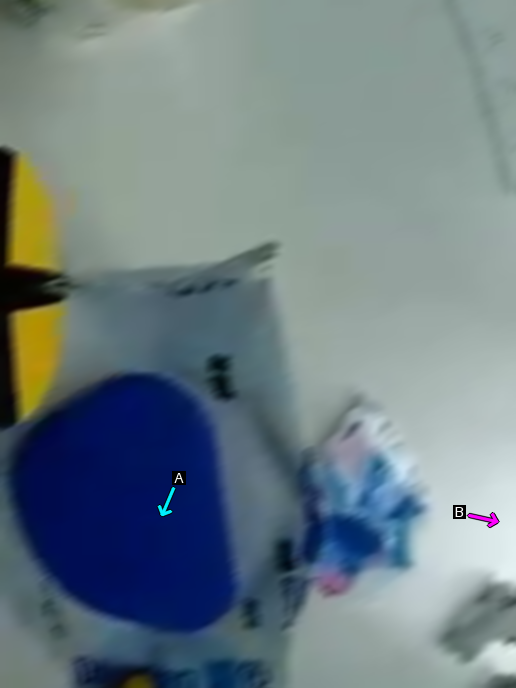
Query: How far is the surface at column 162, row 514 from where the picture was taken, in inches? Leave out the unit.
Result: 6.3
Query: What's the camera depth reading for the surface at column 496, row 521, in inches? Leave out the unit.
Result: 19.8
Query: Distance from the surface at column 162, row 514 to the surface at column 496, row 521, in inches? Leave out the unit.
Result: 19.0
